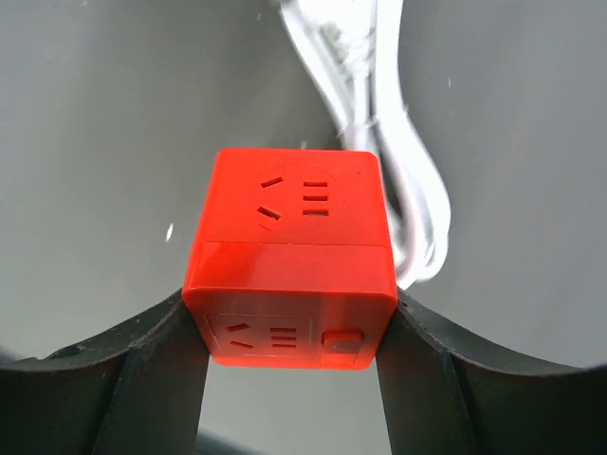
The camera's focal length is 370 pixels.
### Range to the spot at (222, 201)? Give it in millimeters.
120mm.

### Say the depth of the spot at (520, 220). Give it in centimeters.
20.2cm.

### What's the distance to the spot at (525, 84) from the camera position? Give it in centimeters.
18.6cm.

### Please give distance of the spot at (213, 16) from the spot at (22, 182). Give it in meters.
0.141m.

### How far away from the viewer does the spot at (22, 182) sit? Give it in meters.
0.207m.

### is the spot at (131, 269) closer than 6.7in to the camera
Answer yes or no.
No.

